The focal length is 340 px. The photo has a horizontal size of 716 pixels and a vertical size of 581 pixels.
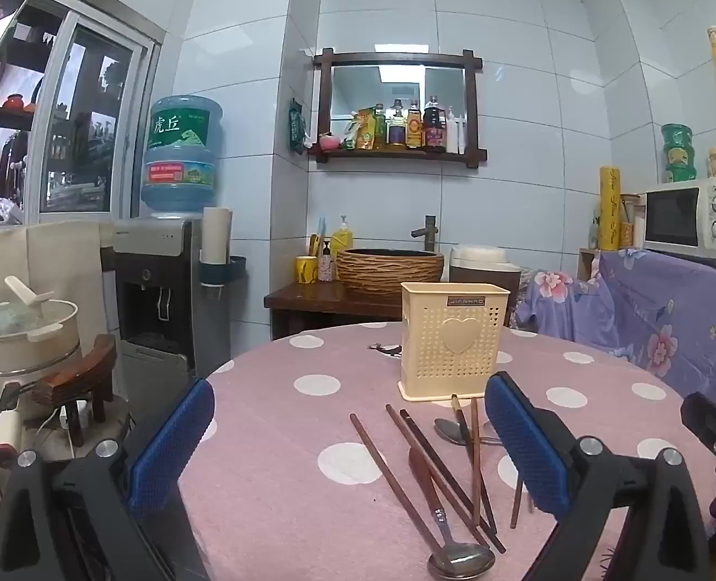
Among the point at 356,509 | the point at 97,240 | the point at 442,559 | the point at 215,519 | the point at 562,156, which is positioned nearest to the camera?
the point at 442,559

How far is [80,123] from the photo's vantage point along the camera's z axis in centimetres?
72.8

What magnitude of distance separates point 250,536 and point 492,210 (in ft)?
4.712

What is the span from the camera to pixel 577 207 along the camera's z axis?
50.46 inches

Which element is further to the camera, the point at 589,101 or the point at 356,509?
the point at 589,101

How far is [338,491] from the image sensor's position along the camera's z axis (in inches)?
10.31

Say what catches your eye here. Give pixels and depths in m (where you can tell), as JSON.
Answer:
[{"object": "woven basin", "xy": [390, 269], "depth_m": 1.029}, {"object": "microwave", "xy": [695, 225]}, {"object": "purple floral cloth", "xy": [678, 318]}, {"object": "metal spoon", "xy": [461, 560]}, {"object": "water dispenser", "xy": [156, 285]}]

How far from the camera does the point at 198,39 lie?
995 millimetres

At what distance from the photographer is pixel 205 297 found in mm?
985

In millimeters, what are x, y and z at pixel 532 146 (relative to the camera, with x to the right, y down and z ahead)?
(791, -637, 1267)

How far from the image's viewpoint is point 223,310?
3.669 feet

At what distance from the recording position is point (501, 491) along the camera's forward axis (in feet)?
0.822

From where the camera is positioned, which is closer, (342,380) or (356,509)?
(356,509)

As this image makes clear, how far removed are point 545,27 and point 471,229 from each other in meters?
1.197

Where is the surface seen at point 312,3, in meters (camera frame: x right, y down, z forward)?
(-0.207, -1.362, 1.156)

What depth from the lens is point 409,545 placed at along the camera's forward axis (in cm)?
19.9

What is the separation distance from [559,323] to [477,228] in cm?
62.2

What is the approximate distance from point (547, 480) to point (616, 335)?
120.6cm
